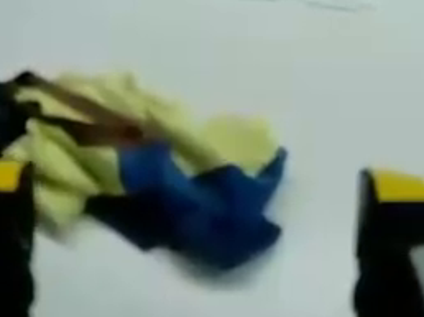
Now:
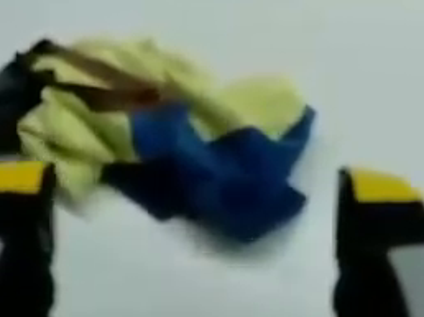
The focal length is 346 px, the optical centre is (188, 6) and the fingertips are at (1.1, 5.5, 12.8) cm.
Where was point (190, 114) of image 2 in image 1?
[172, 151]
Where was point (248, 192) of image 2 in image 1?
[228, 224]
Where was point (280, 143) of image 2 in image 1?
[256, 180]
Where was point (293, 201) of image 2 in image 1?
[269, 232]
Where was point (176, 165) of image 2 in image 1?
[162, 197]
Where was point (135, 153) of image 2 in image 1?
[122, 186]
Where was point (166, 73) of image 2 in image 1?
[147, 111]
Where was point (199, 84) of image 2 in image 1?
[179, 122]
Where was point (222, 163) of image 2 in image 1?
[205, 196]
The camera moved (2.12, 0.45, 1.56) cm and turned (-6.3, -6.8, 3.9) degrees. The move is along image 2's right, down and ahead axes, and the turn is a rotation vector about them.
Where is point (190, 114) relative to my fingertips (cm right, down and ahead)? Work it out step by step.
Same point in image 1: (172, 151)
Lens distortion: large, but it has little effect on this depth
Corrected for the turn = (172, 151) rotated by (6.3, 6.8, -3.9) degrees = (221, 108)
Disparity in x = 221 − 190 = 31 px
Pixels from centre = 221 − 188 = 33 px
Depth = (focal length × move right − pixels from centre × move ahead) / disparity = (346 × 2.12 − 33 × 1.56) / 31 = (733.52 − 51.48) / 31 = 682.04 / 31 = 22.0 cm
Right of the camera ≈ 0.1 cm
Down from the camera ≈ 7.2 cm
From the fingertips = (right, down, depth) − fingertips = (0.1, 7.2, 22.0) − (1.1, 5.5, 12.8) = (-1.0, 1.7, 9.2) cm
Is that point where the fingertips would close? no
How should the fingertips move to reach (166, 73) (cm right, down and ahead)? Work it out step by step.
Same point in image 1: (147, 111)
Lens distortion: small
Corrected for the turn = (147, 111) rotated by (6.3, 6.8, -3.9) degrees = (195, 71)
Disparity in x = 195 − 166 = 29 px
Pixels from centre = 195 − 188 = 7 px
Depth = (focal length × move right − pixels from centre × move ahead) / disparity = (346 × 2.12 − 7 × 1.56) / 29 = (733.52 − 10.92) / 29 = 722.6 / 29 = 24.9 cm
Right of the camera = (x − centre x) × depth / focal length = (166 − 188) × 24.9 / 346 = -1.6 cm
Down from the camera = (y − centre y) × depth / focal length = (73 − 6) × 24.9 / 346 = 4.8 cm
From the fingertips = (right, down, depth) − fingertips = (-1.6, 4.8, 24.9) − (1.1, 5.5, 12.8) = (-2.7, -0.7, 12.1) cm
Is that point where the fingertips would close? no
